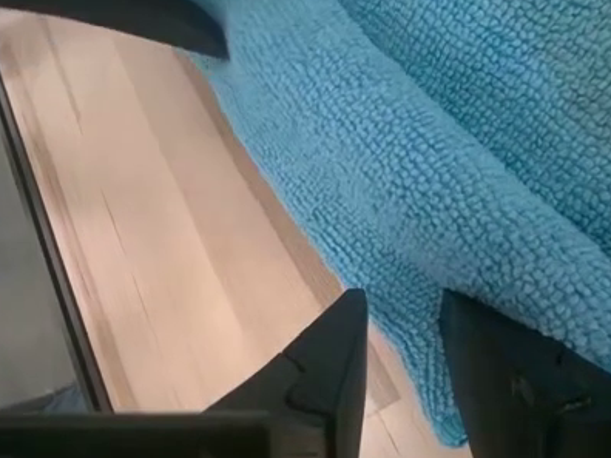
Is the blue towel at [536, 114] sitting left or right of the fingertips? right
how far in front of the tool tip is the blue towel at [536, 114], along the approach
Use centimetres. 0.7 centimetres
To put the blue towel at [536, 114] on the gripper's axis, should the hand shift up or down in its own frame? up
